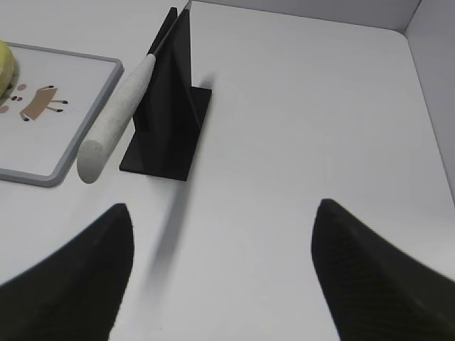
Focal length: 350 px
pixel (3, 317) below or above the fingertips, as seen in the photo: below
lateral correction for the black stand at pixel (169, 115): left
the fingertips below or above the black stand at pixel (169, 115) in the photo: below
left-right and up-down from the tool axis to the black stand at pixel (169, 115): 6 cm left, then 5 cm down
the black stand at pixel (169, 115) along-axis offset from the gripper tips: 28 cm
